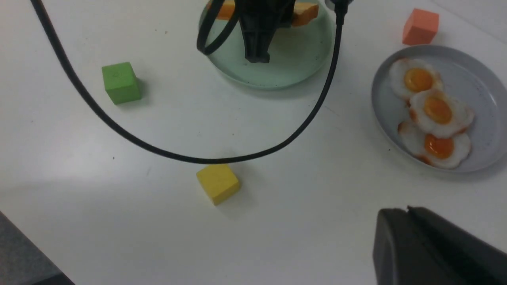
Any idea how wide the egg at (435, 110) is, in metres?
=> approximately 0.080 meters
